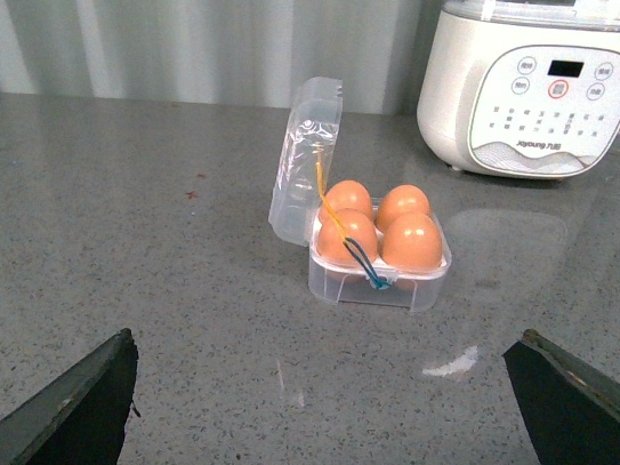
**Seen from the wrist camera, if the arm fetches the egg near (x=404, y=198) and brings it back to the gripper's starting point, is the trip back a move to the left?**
yes

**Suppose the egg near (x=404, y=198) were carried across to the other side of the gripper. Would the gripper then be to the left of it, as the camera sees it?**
no

